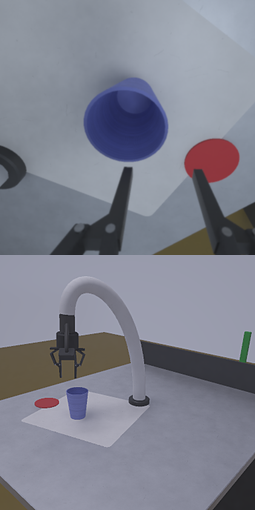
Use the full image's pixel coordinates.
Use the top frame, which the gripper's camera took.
What distance is the coaster seen at (213, 158) from the camera at?
Answer: roughly 29.0 cm
If you measured straight from the coaster seen at (213, 158) to the cup seen at (126, 121) with a ruler, what would you get?
Answer: roughly 17.2 cm
In this photo, does the spot at pixel (168, 250) lie less than 130 cm from the point the shot was taken from?
Answer: no
In this image, is the cup seen at (126, 121) over 50 cm away from the camera?
Answer: no
